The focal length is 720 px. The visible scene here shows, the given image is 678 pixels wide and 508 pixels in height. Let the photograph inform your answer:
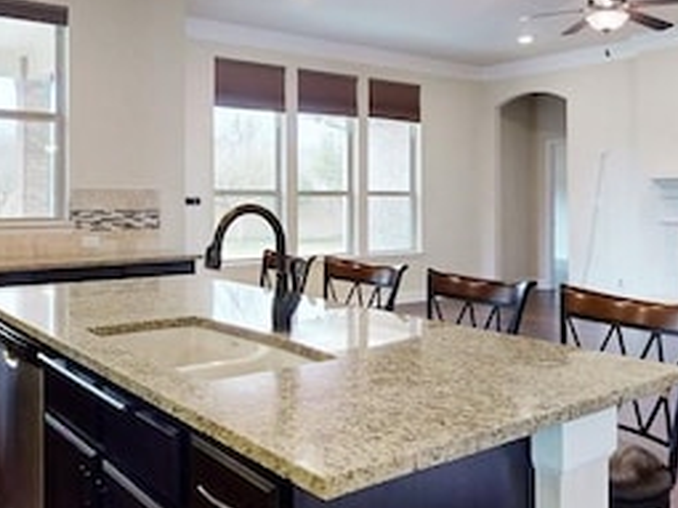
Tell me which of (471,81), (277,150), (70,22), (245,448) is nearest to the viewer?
(245,448)

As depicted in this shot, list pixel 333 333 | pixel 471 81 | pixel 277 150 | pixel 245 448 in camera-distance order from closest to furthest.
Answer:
pixel 245 448 < pixel 333 333 < pixel 277 150 < pixel 471 81

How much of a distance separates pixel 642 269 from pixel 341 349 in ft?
22.0

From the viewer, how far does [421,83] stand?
28.9 feet

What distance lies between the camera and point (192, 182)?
6823 millimetres

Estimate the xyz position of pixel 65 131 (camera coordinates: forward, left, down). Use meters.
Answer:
(4.87, 1.88, -0.85)

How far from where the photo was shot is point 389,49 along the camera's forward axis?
8161 mm

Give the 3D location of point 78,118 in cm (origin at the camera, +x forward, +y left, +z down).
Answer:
(489, 180, -94)

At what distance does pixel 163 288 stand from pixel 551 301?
662 cm

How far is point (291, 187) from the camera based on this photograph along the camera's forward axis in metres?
7.65

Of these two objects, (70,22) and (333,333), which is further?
(70,22)

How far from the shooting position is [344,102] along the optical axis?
803 centimetres

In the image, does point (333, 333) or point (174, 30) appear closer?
point (333, 333)

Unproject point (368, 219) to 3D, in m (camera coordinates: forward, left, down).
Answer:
(8.49, -0.33, -0.43)

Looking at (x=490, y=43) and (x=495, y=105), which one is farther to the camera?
(x=495, y=105)

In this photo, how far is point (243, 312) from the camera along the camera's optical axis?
2.53m

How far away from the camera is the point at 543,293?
9466 millimetres

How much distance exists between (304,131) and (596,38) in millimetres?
3288

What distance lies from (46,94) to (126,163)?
0.71m

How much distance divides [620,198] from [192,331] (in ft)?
22.3

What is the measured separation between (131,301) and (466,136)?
7243 mm

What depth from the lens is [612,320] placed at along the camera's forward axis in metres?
2.15

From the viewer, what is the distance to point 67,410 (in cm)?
206
